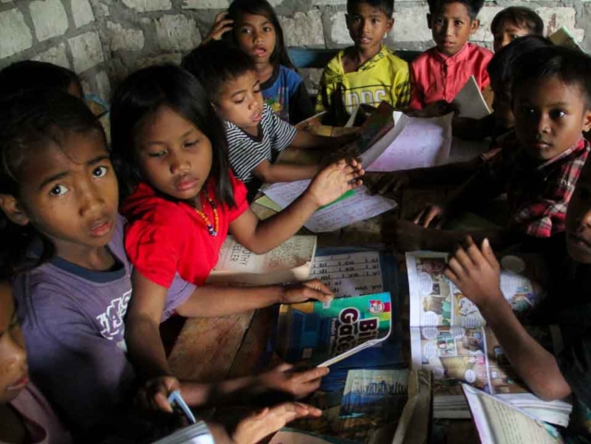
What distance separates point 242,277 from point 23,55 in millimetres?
1938

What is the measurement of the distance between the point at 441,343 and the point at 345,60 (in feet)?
6.10

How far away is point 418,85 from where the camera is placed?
7.83 feet

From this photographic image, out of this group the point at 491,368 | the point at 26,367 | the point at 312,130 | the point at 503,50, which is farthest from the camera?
the point at 312,130

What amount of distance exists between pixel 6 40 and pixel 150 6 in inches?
36.4

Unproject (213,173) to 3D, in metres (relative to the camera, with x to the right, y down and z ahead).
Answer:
(-0.19, -0.11, 1.18)

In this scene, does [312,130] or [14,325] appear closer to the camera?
[14,325]

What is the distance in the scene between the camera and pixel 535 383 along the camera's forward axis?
0.76 metres

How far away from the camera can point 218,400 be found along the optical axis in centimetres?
84

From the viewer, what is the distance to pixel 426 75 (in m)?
2.37

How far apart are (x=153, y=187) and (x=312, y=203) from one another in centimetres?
36

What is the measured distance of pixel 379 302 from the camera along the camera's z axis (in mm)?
914

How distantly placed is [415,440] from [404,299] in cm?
32

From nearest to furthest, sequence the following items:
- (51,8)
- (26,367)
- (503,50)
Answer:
1. (26,367)
2. (503,50)
3. (51,8)

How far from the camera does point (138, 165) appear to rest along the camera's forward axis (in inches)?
42.4

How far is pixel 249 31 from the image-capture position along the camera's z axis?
7.51 feet

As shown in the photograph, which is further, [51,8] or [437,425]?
[51,8]

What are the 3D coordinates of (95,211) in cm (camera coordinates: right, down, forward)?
(-33, -2, 82)

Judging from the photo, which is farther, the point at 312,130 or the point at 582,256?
the point at 312,130

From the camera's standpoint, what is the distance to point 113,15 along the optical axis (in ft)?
9.83

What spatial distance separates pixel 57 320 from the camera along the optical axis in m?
0.78

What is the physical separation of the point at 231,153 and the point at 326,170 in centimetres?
51

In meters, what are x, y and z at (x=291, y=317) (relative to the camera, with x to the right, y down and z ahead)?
(-0.01, 0.18, 0.94)
